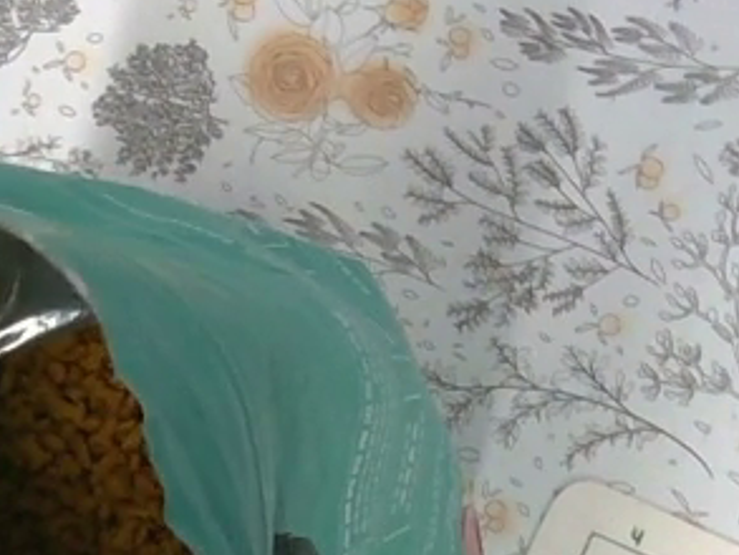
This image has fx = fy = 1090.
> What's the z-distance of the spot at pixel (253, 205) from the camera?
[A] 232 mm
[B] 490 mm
[B]
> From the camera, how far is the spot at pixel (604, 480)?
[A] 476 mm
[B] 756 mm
[A]
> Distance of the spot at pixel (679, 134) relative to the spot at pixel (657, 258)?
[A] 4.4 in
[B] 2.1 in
[B]
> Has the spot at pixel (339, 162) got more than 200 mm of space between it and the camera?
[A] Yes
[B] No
[A]
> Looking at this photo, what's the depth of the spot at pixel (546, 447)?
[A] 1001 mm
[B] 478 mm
[B]
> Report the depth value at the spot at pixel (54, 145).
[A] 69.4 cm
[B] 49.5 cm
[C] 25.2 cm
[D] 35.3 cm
[B]
